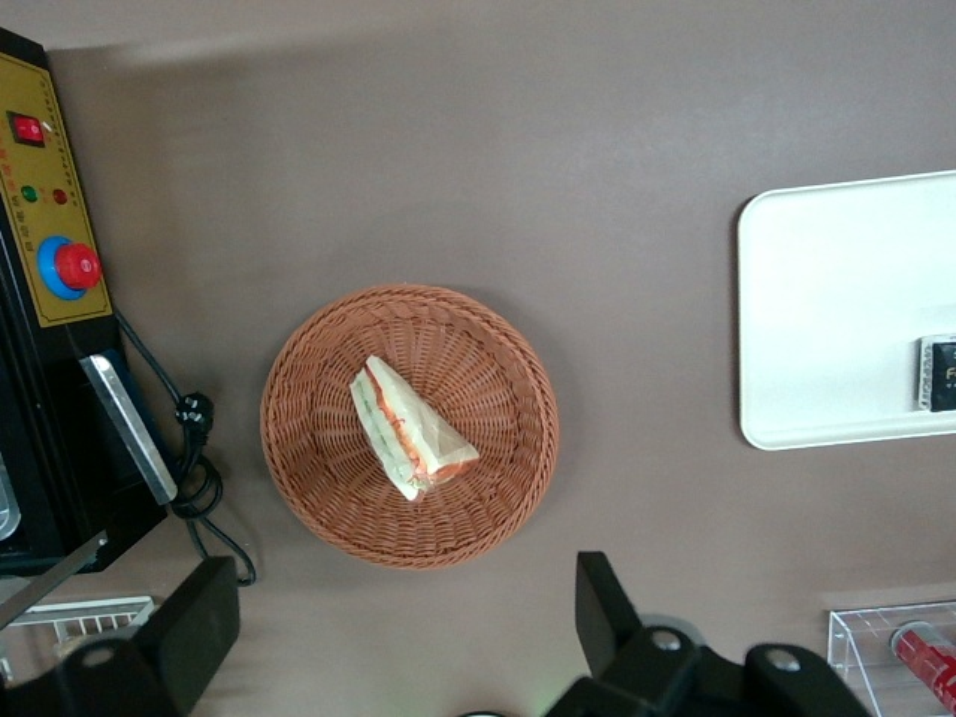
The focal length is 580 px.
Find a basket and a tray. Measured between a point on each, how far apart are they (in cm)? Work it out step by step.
Basket: at (321, 493), depth ~ 60.6 cm
Tray: at (835, 314), depth ~ 58.2 cm
Offset across the image ~ 55.7 cm
Depth offset = 60.6 - 58.2 = 2.4 cm
Distance = sqrt(offset across the image**2 + depth offset**2) = sqrt(55.7**2 + 2.4**2) = 55.8 cm
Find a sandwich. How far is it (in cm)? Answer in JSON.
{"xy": [407, 430], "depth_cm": 52.1}
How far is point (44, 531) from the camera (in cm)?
49.4
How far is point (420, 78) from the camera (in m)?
0.54
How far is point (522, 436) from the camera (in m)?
0.60
